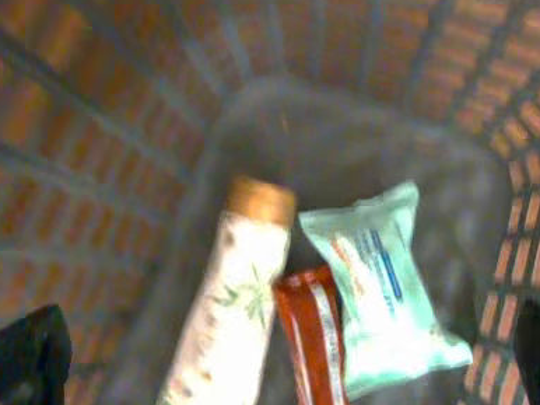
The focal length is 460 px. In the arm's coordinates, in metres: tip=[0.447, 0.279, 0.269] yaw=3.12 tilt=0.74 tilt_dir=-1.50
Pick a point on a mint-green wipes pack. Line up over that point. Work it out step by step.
Mint-green wipes pack: pixel (385, 286)
Going straight down, the gripper lands at: (318, 309)
Offset right in the picture: about 0.045 m
Offset up in the picture: about 0.015 m
Picture right, in the arm's axes = (cos(yaw), sin(yaw)) = (cos(3.12), sin(3.12)) = (-1.000, 0.022)
Picture up, in the arm's axes = (-sin(yaw), cos(yaw)) = (-0.022, -1.000)
Move = offset right * picture right + offset up * picture up = 0.045 * (-1.000, 0.022) + 0.015 * (-0.022, -1.000) = (-0.045, -0.014) m
Target = tip + move = (0.447, 0.279) + (-0.045, -0.014) = (0.402, 0.265) m
Length of the move = sqrt((-0.045)^2 + (-0.014)^2) = 0.047 m
Lined up already (within 0.02 m)? 0.047 >= 0.02, so no
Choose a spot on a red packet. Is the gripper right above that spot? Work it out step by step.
Red packet: pixel (315, 334)
Going straight down, the gripper lands at: (318, 309)
Offset right in the picture: about -0.002 m
Offset up in the picture: about -0.015 m
Picture right, in the arm's axes = (cos(yaw), sin(yaw)) = (cos(3.12), sin(3.12)) = (-1.000, 0.022)
Picture up, in the arm's axes = (-sin(yaw), cos(yaw)) = (-0.022, -1.000)
Move = offset right * picture right + offset up * picture up = -0.002 * (-1.000, 0.022) + (-0.015) * (-0.022, -1.000) = (0.002, 0.015) m
Target = tip + move = (0.447, 0.279) + (0.002, 0.015) = (0.449, 0.294) m
Length of the move = sqrt(0.002^2 + 0.015^2) = 0.015 m
Lined up (within 0.02 m)? 0.015 < 0.02, so yes
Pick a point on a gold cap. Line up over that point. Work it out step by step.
Gold cap: pixel (262, 201)
Going straight down, the gripper lands at: (318, 309)
Offset right in the picture: about -0.038 m
Offset up in the picture: about 0.071 m
Picture right, in the arm's axes = (cos(yaw), sin(yaw)) = (cos(3.12), sin(3.12)) = (-1.000, 0.022)
Picture up, in the arm's axes = (-sin(yaw), cos(yaw)) = (-0.022, -1.000)
Move = offset right * picture right + offset up * picture up = -0.038 * (-1.000, 0.022) + 0.071 * (-0.022, -1.000) = (0.036, -0.072) m
Target = tip + move = (0.447, 0.279) + (0.036, -0.072) = (0.483, 0.207) m
Length of the move = sqrt(0.036^2 + (-0.072)^2) = 0.080 m
Lined up already (within 0.02 m)? 0.080 >= 0.02, so no
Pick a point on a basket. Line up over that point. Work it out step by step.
Basket: pixel (56, 125)
Going straight down, the gripper lands at: (318, 309)
Offset right in the picture: about -0.114 m
Offset up in the picture: about 0.081 m
Picture right, in the arm's axes = (cos(yaw), sin(yaw)) = (cos(3.12), sin(3.12)) = (-1.000, 0.022)
Picture up, in the arm's axes = (-sin(yaw), cos(yaw)) = (-0.022, -1.000)
Move = offset right * picture right + offset up * picture up = -0.114 * (-1.000, 0.022) + 0.081 * (-0.022, -1.000) = (0.112, -0.084) m
Target = tip + move = (0.447, 0.279) + (0.112, -0.084) = (0.559, 0.195) m
Length of the move = sqrt(0.112^2 + (-0.084)^2) = 0.140 m
Lined up already (within 0.02 m)? 0.140 >= 0.02, so no
